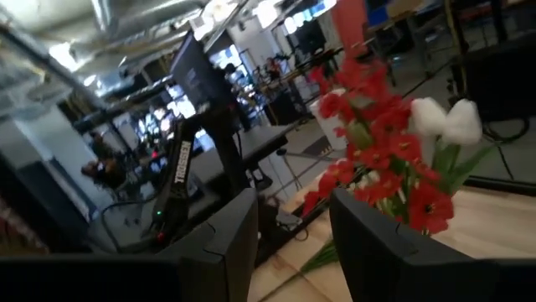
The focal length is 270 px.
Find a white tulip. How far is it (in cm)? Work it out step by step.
Location: (462, 133)
Edges: (461, 144), (467, 99)
Apparent span = sqrt((467 - 461)**2 + (144 - 99)**2) = 45 px
Real span ~ 4.4 cm
Distance = focal length * real span / apparent span = 270 * 4.4 / 45 = 26.4 cm
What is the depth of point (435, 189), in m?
0.274
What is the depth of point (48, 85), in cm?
426.7
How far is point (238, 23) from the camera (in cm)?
522.9
